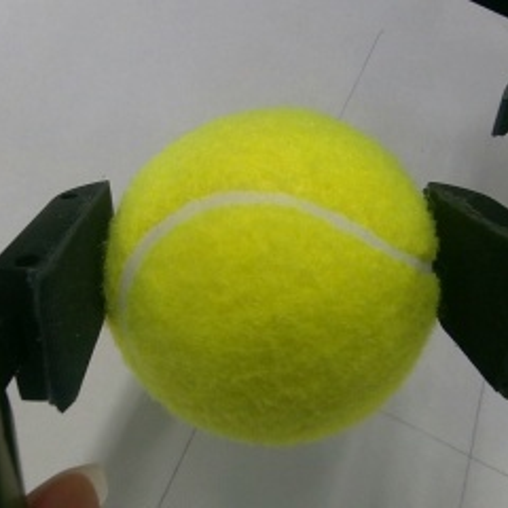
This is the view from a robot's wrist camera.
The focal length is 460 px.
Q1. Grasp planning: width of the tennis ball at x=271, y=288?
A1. 7 cm

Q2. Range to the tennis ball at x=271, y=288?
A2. 8 cm

